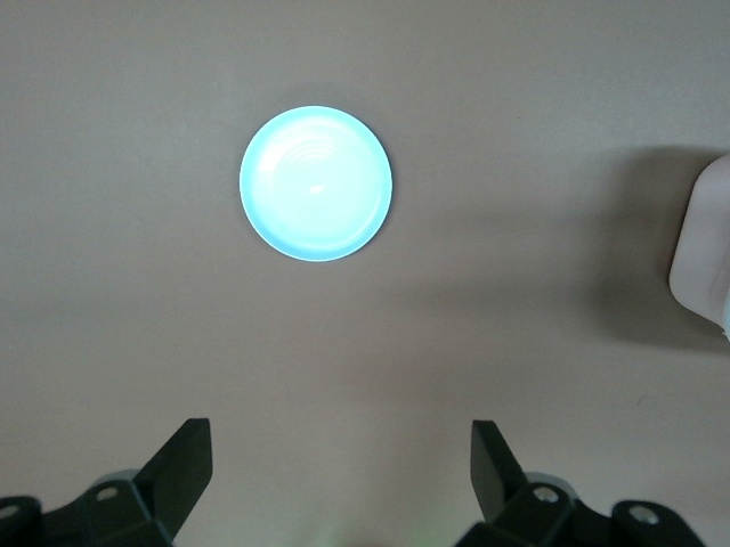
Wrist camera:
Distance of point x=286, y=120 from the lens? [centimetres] 52.8 centimeters
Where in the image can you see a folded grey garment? no folded grey garment in this image
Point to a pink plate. not in view
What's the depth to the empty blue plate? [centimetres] 55.0 centimeters
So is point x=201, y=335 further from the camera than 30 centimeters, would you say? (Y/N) Y
